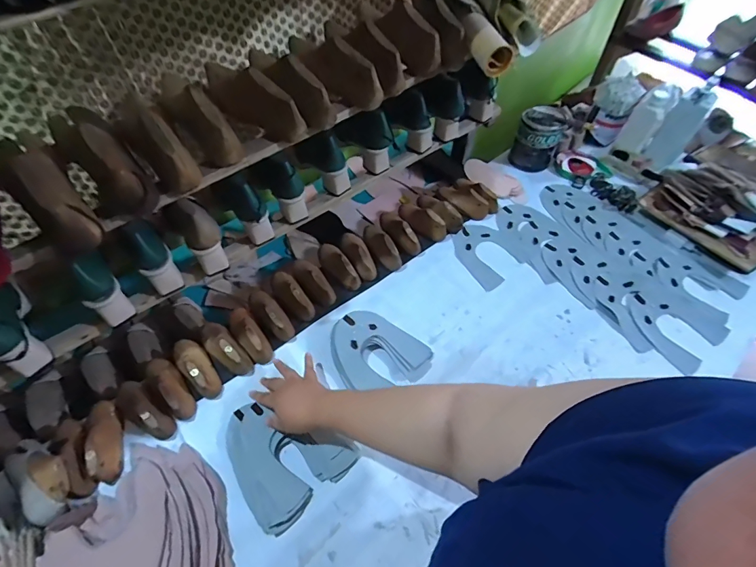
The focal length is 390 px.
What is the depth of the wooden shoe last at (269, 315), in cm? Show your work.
Edge pixels: (251, 291), (290, 340)
Actual span ≈ 12.3 cm
Span in the image = sqrt((290 - 251)^2 + (340 - 291)^2) = 63 px
Depth = focal length * actual span / span in the image = 390 * 12.3 / 63 = 76.1 cm
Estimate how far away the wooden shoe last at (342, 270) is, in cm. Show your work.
Edge pixels: (320, 245), (356, 290)
Actual span ≈ 12.4 cm
Span in the image = sqrt((356 - 320)^2 + (290 - 245)^2) = 58 px
Depth = focal length * actual span / span in the image = 390 * 12.4 / 58 = 83.4 cm
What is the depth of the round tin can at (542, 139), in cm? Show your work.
Edge pixels: (550, 105), (528, 172)
Actual span ≈ 18.1 cm
Span in the image = sqrt((550 - 528)^2 + (172 - 105)^2) = 71 px
Depth = focal length * actual span / span in the image = 390 * 18.1 / 71 = 99.4 cm
